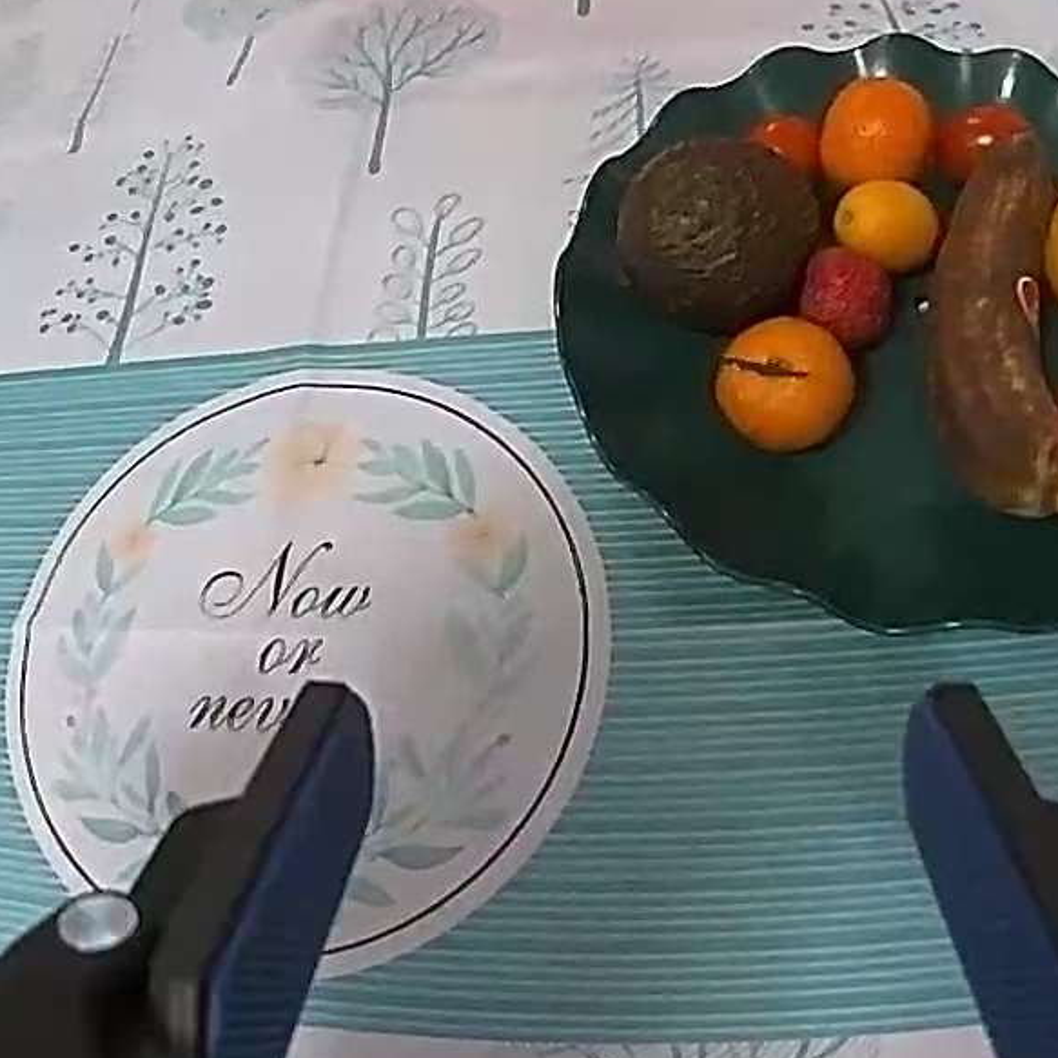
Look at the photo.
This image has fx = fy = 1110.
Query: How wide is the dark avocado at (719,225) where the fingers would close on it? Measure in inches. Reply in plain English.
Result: 2.3 inches wide.
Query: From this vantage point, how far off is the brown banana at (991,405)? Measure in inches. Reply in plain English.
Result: 11.6 inches from the camera.
